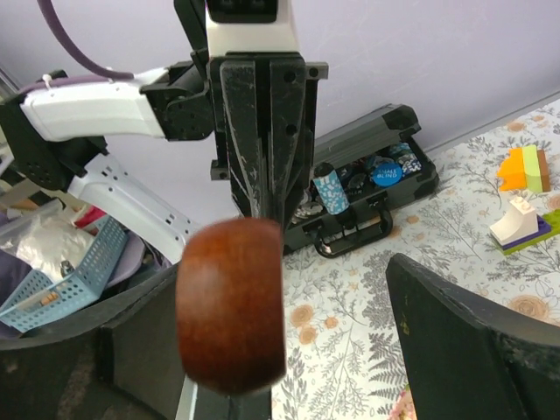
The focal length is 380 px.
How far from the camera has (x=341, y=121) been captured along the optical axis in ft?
2.611

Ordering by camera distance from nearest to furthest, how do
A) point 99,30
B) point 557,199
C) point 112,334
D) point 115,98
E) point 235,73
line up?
point 112,334
point 235,73
point 115,98
point 557,199
point 99,30

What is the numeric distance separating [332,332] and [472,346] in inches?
18.60

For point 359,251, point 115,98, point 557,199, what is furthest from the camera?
point 359,251

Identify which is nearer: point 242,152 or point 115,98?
point 242,152

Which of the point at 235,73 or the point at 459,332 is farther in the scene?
the point at 235,73

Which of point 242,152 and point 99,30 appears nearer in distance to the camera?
point 242,152

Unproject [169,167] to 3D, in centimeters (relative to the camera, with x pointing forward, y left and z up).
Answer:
(85.2, 24.4, 9.4)

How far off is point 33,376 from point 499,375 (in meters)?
0.083

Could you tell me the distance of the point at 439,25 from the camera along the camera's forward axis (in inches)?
27.24

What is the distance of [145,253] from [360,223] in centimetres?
56.6

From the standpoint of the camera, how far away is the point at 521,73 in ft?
2.431

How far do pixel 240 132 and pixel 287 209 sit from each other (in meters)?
0.064

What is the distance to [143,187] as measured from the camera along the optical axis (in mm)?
546

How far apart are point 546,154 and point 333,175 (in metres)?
0.341

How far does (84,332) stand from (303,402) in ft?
1.487

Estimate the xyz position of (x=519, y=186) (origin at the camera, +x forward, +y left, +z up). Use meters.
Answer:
(0.554, -0.363, 0.035)

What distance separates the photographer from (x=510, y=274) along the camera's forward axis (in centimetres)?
46.0

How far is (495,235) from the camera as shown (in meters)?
0.482

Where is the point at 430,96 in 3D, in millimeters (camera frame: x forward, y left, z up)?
(767, -310, 234)

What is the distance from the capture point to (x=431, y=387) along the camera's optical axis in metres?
0.104

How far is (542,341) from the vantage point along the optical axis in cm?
6.1

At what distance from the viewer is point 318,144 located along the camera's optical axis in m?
0.678
